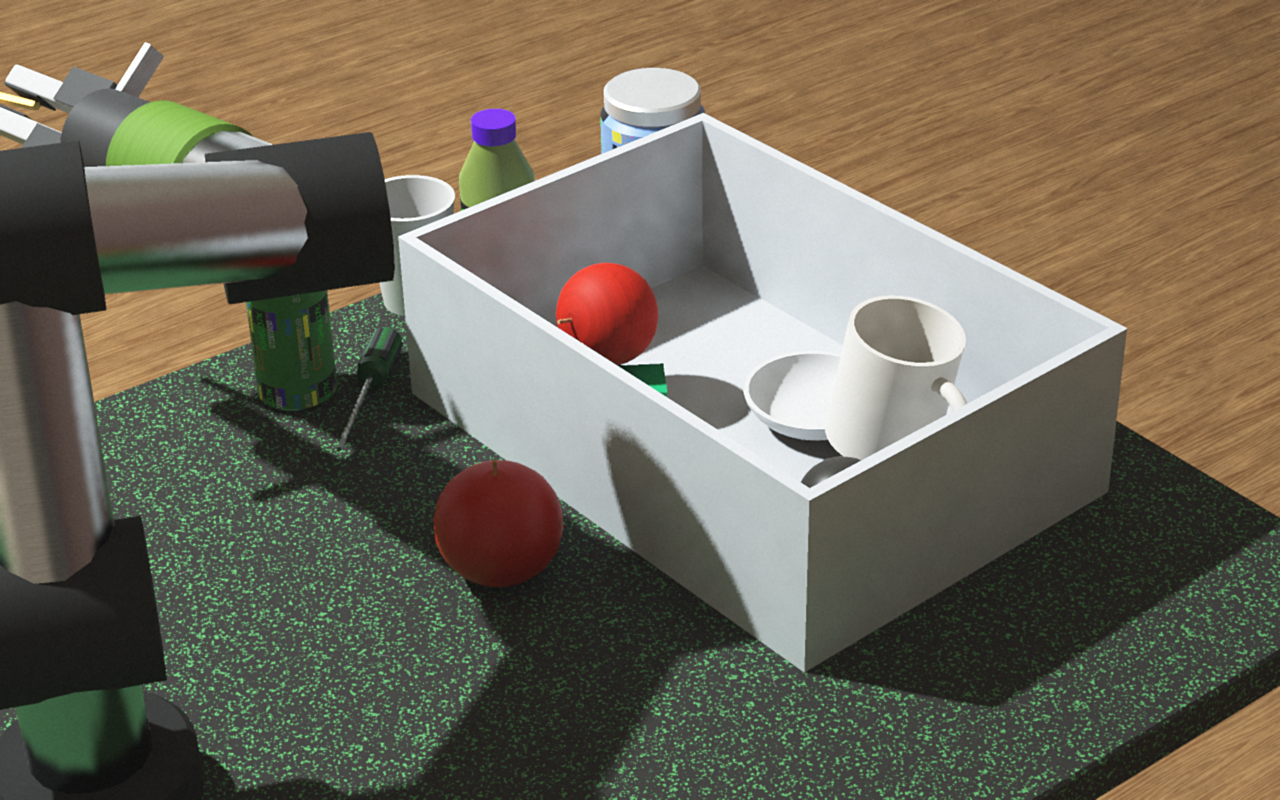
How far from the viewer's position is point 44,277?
3.537ft

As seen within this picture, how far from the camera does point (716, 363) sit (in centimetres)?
156.2

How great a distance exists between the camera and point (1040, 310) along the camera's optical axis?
1.412 m

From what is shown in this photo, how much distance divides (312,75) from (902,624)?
272.7cm

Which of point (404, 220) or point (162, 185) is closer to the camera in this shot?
point (162, 185)

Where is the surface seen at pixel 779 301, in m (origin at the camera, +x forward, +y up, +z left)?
(1.615, 0.069, -0.098)

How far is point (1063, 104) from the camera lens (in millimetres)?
3742

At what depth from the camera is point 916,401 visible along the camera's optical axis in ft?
4.558

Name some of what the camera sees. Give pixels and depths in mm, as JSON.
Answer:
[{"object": "mug", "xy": [889, 386], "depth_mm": 1383}]

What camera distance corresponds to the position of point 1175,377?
307.0cm

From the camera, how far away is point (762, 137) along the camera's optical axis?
3664mm

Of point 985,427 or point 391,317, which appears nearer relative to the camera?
point 985,427

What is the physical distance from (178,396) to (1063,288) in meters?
1.950

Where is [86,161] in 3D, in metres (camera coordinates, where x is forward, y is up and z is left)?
(1.343, 0.139, 0.322)

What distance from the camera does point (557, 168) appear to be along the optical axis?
359.0 centimetres

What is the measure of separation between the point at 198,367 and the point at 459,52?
7.999 feet

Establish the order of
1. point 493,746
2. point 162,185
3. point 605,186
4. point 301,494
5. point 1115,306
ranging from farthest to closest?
point 1115,306 > point 605,186 > point 301,494 > point 493,746 > point 162,185

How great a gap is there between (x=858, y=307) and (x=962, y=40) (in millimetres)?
2631
